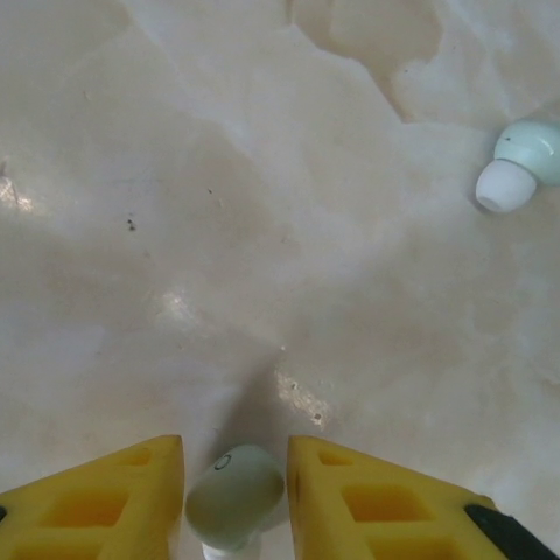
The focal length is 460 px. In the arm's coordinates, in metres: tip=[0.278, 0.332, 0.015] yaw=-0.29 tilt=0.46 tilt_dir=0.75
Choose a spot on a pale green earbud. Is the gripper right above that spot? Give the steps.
Pale green earbud: at (233, 504)
Going straight down, the gripper lands at: (236, 458)
Error right in the image ≈ -0.001 m
Error up in the image ≈ -0.007 m
Image right, in the arm's axes = (cos(yaw), sin(yaw)) = (cos(-0.29), sin(-0.29)) = (0.958, -0.286)
Image up, in the arm's axes = (-sin(yaw), cos(yaw)) = (0.286, 0.958)
Move = error right · image right + error up · image up = -0.001 · (0.958, -0.286) + (-0.007) · (0.286, 0.958) = (-0.003, -0.006) m
Goal = tip + move = (0.278, 0.332) + (-0.003, -0.006) = (0.275, 0.326) m
Distance to move = √((-0.003)² + (-0.006)²) = 0.007 m
Lined up (within 0.02 m)? 0.007 < 0.02, so yes
